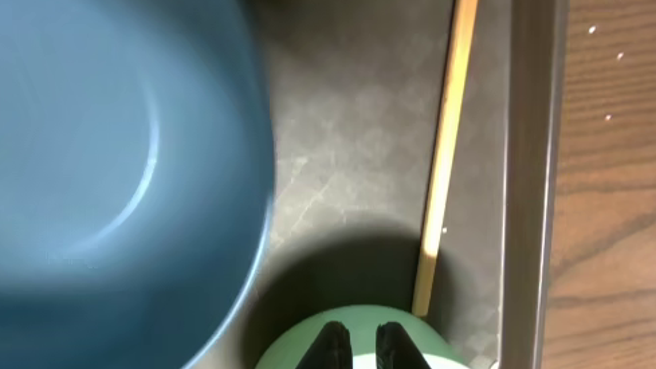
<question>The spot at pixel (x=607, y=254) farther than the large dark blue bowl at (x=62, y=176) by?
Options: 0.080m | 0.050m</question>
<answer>0.050m</answer>
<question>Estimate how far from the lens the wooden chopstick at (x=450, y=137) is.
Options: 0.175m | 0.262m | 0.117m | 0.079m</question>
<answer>0.175m</answer>
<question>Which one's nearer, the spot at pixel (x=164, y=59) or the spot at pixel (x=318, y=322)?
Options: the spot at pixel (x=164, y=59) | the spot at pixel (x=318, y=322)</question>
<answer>the spot at pixel (x=164, y=59)</answer>
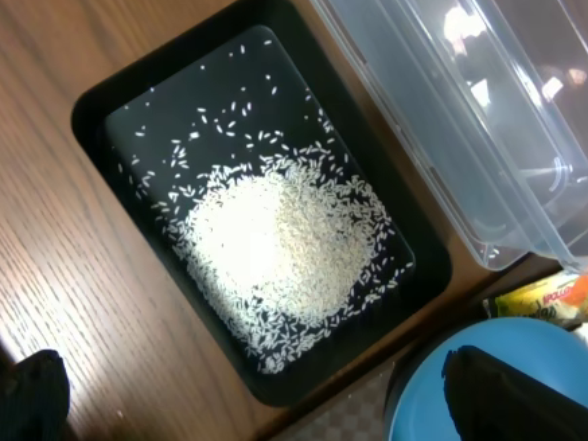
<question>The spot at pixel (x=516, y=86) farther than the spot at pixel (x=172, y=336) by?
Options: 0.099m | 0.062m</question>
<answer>0.062m</answer>
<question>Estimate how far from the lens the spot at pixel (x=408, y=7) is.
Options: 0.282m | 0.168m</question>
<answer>0.282m</answer>
